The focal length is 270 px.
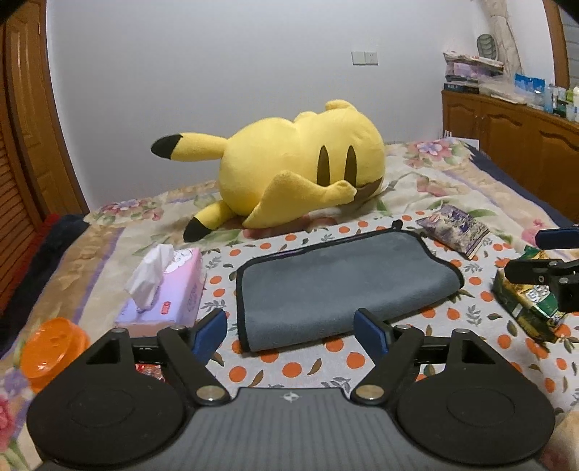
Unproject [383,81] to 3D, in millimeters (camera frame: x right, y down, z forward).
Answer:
(573, -1060, 1374)

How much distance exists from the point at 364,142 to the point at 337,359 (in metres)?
0.439

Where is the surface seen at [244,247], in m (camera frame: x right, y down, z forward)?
(-0.087, -0.005, 0.488)

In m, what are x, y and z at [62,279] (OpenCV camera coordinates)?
(-0.512, 0.065, 0.436)

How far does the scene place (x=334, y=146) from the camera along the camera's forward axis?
0.527 meters

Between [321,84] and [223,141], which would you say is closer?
[223,141]

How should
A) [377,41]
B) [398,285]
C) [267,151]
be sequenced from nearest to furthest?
[398,285]
[267,151]
[377,41]

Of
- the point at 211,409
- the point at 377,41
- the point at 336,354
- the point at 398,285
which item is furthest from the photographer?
the point at 377,41

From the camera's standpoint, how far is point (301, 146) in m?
0.530

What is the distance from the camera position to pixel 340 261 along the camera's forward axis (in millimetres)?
405

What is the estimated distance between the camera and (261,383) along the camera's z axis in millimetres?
259

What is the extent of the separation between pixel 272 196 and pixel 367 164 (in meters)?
0.223

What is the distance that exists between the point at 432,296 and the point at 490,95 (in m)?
1.534

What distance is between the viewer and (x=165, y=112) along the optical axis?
4.219ft

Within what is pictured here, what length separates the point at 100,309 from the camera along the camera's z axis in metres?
0.387

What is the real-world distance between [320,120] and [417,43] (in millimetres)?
1481

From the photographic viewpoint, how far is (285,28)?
3.720 feet

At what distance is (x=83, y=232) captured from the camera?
605 millimetres

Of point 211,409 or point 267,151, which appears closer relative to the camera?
point 211,409

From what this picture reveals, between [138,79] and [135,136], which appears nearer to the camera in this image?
[138,79]

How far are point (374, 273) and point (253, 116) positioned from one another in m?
1.359

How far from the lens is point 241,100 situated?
4.408ft

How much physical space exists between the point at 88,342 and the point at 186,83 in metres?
1.519
